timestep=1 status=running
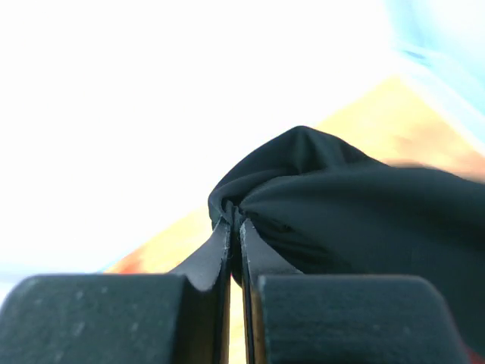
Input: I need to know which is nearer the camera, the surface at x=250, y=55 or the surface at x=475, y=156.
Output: The surface at x=475, y=156
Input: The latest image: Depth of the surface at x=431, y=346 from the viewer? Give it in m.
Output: Around 0.029 m
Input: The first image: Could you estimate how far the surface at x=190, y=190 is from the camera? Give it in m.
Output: Around 0.813 m
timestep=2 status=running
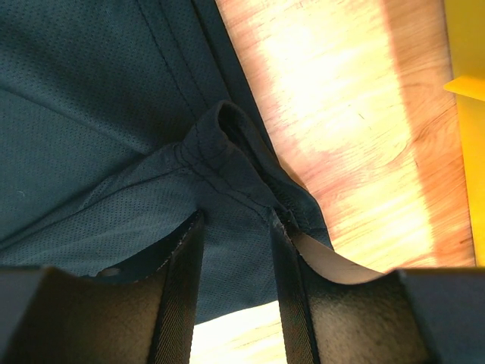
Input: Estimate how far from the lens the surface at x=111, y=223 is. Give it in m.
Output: Around 0.142 m
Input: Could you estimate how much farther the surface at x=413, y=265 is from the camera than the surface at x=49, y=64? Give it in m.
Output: Around 0.073 m
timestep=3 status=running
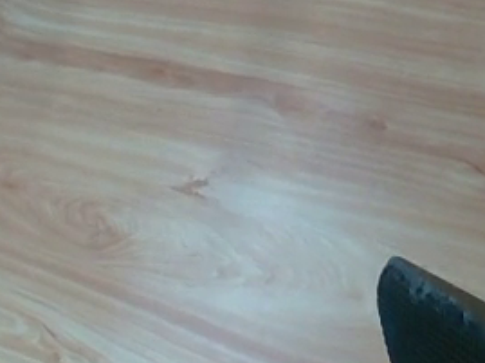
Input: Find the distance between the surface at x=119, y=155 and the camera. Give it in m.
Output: Around 0.432 m
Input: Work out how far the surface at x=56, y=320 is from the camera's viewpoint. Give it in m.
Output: Around 0.444 m
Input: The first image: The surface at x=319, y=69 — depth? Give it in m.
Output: Around 0.593 m
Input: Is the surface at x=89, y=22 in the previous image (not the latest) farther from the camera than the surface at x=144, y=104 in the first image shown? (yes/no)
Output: No
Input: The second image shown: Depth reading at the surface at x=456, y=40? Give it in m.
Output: Around 0.114 m
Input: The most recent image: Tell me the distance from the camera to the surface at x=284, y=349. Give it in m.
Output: Around 0.391 m
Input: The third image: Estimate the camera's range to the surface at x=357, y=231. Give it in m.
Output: Around 0.379 m
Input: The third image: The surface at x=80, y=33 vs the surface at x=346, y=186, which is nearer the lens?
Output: The surface at x=346, y=186
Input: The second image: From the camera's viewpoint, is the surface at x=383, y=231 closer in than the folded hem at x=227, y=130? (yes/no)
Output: No
